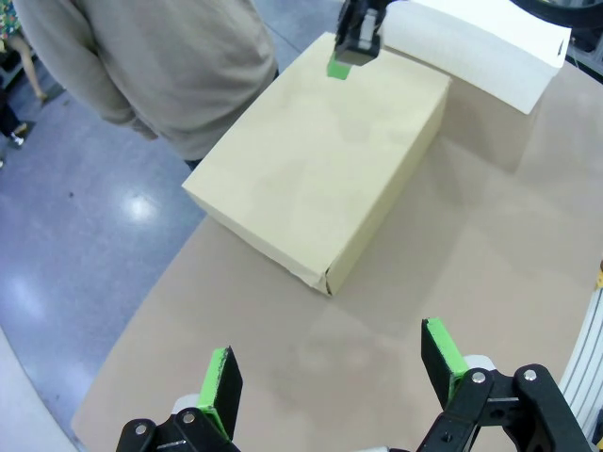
### What depth does the camera see the spot at pixel [146, 46] at? Tell me briefly.
39.9 cm, roughly.

### Distance, the spot at pixel [412, 45] to the spot at pixel [194, 209]? Tell me briefly.
124.2 cm

### Looking at this photo, would you say the spot at pixel [403, 152] is nearer to the camera than the spot at pixel [412, 45]? Yes or no?
Yes.

### Figure out whether the spot at pixel [194, 209] or the spot at pixel [598, 303] is nearer the camera. Answer in a sentence.
That's the spot at pixel [598, 303].

### please estimate depth for the spot at pixel [139, 171]
Answer in a sentence.
That's 165.2 cm.

### What's the range from the camera to the spot at pixel [131, 169]? Tell me briefly.
166.5 cm, roughly.

### What's the as-the-crow-flies distance from the spot at pixel [131, 169] to the spot at pixel [403, 152]? Tell me briefly.
Close to 170.2 cm.

